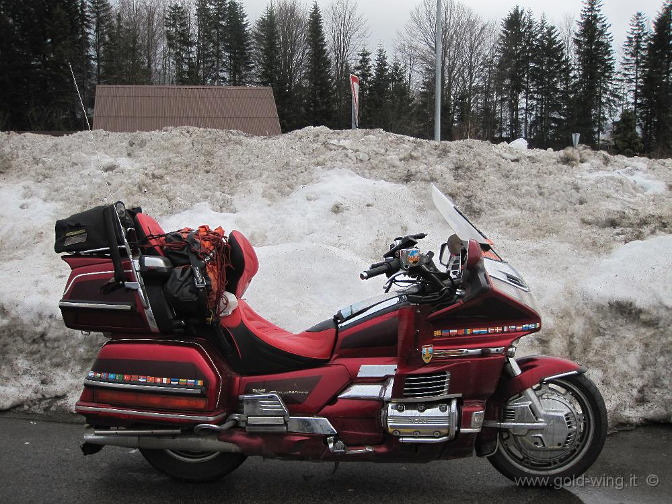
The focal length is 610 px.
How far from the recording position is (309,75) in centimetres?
4731

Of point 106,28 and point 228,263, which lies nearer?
point 228,263

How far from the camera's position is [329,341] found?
3.70 metres

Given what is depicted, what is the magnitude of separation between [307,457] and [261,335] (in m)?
0.77

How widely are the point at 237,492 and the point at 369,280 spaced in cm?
324

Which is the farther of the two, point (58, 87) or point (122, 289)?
point (58, 87)

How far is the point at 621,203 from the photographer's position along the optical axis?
783cm

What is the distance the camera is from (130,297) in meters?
3.54

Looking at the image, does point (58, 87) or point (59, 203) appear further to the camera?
point (58, 87)

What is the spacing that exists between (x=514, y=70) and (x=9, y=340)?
50672 millimetres

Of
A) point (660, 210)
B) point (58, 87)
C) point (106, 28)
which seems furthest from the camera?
point (106, 28)

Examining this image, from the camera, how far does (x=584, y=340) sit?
18.3 feet

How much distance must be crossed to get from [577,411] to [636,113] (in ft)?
160

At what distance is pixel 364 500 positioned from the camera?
11.9ft

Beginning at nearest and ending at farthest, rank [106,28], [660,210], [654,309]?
1. [654,309]
2. [660,210]
3. [106,28]

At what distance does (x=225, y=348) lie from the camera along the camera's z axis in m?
3.68

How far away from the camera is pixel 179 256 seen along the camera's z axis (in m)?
3.64

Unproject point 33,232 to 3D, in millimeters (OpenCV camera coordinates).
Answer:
(-3910, -252, 7850)

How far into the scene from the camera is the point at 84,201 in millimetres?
8393

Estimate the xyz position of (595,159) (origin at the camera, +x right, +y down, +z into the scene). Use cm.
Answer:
(395, -141, 924)

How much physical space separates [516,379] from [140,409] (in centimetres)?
222

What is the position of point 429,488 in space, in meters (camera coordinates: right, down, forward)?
(0.58, 1.47, 3.77)

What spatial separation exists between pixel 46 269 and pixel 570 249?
238 inches
